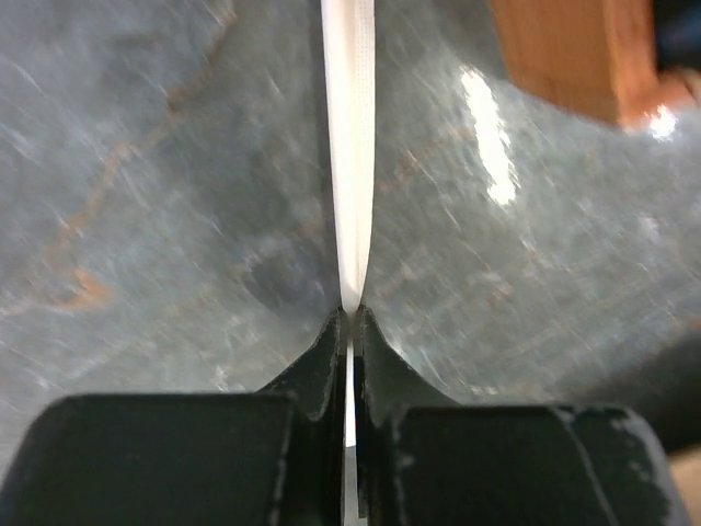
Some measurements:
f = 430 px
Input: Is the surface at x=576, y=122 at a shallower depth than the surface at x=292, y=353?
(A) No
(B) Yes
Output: B
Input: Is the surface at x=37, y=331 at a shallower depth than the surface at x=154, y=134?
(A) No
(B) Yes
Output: A
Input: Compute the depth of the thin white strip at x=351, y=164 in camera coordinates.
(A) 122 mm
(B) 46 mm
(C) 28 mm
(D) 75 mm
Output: A
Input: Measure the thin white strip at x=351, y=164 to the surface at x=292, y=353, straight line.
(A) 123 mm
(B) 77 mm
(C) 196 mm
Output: B
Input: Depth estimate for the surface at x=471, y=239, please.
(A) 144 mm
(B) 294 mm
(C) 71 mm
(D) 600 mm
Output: A
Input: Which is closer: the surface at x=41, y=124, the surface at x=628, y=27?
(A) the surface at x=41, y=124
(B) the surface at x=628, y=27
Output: B
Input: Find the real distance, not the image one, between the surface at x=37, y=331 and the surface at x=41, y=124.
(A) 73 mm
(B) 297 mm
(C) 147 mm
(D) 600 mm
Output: A
